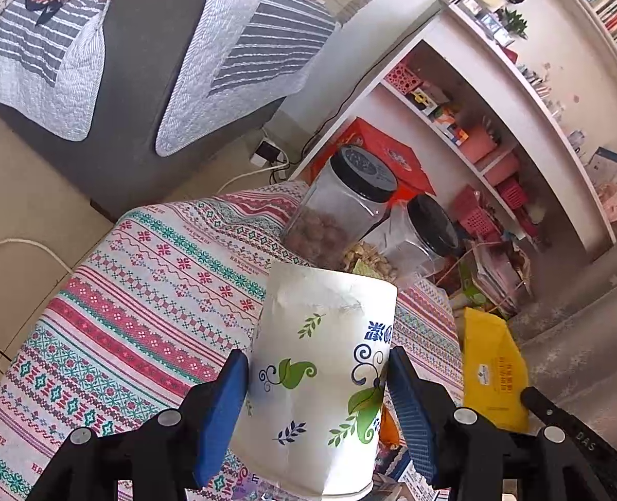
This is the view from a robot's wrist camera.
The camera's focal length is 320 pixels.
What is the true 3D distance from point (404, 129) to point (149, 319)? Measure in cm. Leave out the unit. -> 114.1
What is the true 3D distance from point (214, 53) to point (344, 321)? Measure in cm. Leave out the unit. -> 43.8
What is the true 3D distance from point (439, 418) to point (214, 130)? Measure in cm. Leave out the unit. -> 69.3
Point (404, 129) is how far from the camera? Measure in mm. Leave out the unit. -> 1134
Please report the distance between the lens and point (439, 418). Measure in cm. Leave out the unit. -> 7.0
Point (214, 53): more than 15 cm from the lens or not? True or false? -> true
